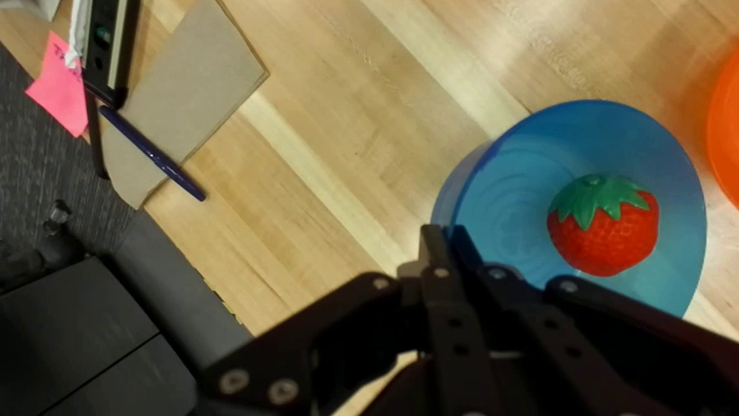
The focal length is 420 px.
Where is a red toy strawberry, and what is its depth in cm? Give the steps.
Position in the image: (606, 242)
Opposite edges: (598, 276), (607, 174)
Span in the image = √((607 − 598)² + (276 − 174)²) = 102 px
Real span ≈ 4.5 cm
Distance = focal length × real span ÷ span in the image = 420 × 4.5 ÷ 102 = 18.5 cm
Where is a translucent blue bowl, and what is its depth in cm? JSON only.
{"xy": [600, 123], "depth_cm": 17.8}
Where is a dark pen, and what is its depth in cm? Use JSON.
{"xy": [153, 153], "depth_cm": 40.7}
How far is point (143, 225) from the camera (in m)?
1.647
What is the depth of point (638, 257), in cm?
18.0
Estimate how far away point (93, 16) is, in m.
0.363
